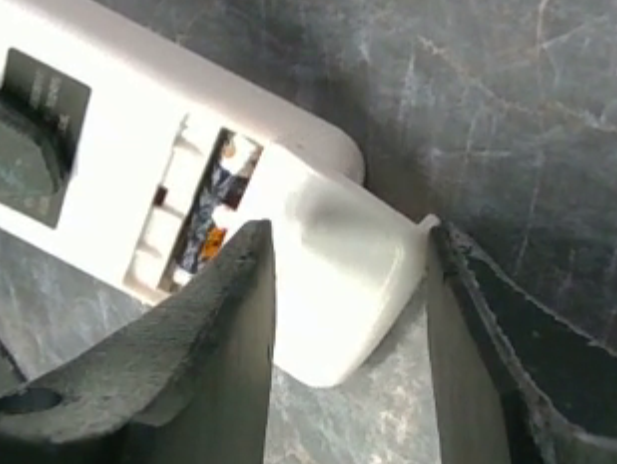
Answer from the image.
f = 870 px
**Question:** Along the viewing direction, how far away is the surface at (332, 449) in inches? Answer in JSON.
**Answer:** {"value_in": 7.7}

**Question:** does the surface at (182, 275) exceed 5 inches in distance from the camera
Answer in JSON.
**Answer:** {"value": true}

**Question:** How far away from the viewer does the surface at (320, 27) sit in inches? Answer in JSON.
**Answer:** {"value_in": 6.5}

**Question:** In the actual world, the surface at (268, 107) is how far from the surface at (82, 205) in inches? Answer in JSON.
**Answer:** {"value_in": 1.7}

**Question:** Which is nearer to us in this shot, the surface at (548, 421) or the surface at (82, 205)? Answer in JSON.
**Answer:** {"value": "surface at (548, 421)"}

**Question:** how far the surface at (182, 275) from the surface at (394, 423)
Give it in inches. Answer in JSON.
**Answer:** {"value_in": 2.0}

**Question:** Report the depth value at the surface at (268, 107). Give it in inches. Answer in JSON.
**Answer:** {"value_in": 6.2}

